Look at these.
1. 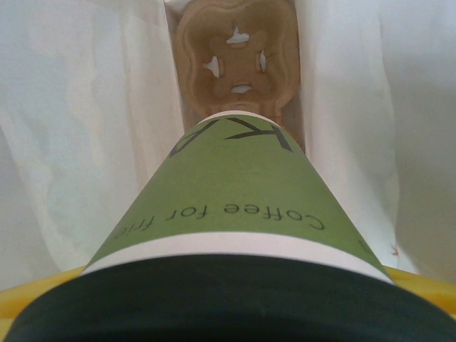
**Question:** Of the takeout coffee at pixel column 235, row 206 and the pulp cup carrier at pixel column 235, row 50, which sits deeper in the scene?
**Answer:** the pulp cup carrier

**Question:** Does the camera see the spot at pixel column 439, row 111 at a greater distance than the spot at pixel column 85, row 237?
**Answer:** no

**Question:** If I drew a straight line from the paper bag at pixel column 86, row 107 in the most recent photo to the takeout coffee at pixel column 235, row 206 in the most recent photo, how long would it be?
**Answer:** 30.7 centimetres

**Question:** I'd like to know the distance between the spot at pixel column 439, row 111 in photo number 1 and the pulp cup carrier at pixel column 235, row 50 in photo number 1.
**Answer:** 21.3 centimetres

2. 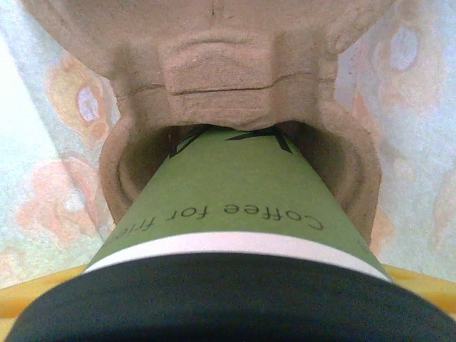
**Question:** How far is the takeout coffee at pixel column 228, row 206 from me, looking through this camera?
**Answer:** 6.6 centimetres

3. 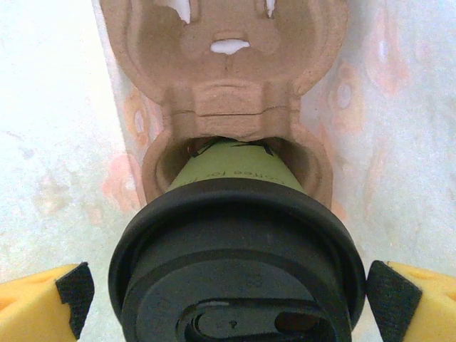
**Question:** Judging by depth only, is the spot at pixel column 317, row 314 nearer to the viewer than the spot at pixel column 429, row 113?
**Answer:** yes

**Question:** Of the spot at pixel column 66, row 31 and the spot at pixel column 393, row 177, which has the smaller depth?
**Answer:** the spot at pixel column 66, row 31

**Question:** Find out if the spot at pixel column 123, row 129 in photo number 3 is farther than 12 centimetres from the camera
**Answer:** yes

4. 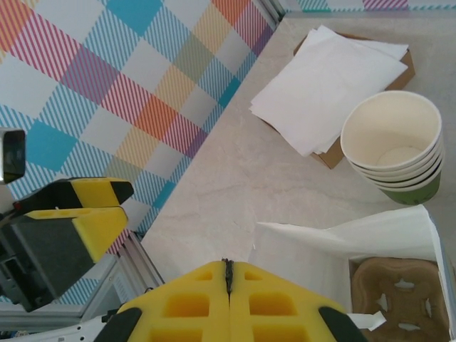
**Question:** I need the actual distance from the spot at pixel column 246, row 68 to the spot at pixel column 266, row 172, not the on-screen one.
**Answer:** 37.9 centimetres

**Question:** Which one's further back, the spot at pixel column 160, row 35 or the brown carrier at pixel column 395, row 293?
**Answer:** the spot at pixel column 160, row 35

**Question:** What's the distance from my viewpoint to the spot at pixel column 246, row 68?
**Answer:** 80.3 centimetres

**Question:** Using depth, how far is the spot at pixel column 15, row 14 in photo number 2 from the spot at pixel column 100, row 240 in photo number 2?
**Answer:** 13.6 centimetres

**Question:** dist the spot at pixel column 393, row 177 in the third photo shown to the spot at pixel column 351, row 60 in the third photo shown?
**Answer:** 9.0 centimetres

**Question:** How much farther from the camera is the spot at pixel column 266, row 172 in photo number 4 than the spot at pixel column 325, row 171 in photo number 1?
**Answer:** 25.9 centimetres

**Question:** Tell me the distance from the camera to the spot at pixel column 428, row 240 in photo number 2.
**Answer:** 17.1 centimetres

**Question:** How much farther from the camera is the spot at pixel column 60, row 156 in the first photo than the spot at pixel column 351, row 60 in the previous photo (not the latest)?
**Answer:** 17.4 centimetres

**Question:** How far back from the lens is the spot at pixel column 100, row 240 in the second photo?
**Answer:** 19.2 centimetres

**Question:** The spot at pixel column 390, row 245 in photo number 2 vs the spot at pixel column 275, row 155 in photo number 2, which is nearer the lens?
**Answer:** the spot at pixel column 275, row 155 in photo number 2

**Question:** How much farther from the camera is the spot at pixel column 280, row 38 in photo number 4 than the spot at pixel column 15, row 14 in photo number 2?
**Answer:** 58.4 centimetres

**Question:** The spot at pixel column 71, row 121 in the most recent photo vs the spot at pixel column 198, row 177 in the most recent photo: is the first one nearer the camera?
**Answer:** yes

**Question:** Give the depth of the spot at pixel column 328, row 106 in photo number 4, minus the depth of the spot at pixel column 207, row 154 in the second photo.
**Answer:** 36.9 centimetres

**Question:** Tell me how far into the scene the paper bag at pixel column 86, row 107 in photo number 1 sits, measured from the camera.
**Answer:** 31.7 centimetres

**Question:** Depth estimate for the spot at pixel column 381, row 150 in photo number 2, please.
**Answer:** 14.0 centimetres

